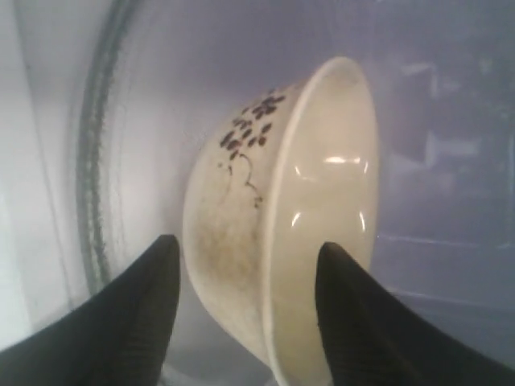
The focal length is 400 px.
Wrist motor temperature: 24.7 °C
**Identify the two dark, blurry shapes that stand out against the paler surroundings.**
They are the fingers of the gripper.

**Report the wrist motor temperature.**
24.7 °C

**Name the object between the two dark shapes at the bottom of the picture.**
It is a cream-coloured bowl tipped on its side.

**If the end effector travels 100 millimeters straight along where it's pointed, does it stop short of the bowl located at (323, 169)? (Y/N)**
N.

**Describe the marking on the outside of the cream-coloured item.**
It has a cluster of dark brown, petal-like spots with a thin stem-like line below them.

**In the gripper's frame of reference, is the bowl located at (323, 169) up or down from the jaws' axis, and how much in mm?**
9 millimeters up.

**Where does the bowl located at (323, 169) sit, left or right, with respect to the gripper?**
Right.

